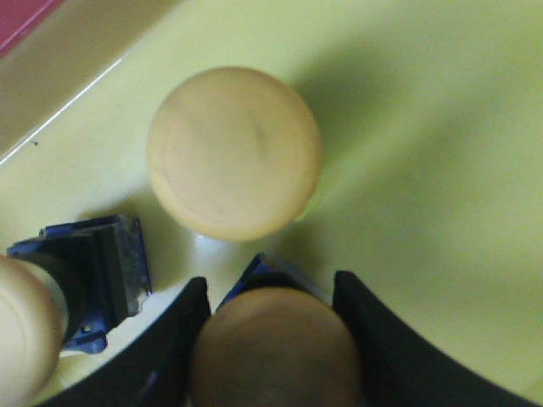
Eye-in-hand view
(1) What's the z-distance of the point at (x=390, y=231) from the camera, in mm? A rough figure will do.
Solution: about 162 millimetres
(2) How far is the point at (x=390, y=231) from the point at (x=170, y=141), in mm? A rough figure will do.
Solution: about 102 millimetres
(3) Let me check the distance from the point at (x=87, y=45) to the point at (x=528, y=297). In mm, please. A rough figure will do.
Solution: about 188 millimetres
